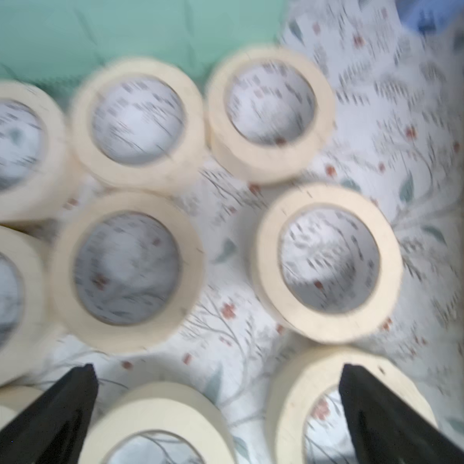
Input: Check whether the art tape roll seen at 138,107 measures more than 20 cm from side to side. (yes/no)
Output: No.
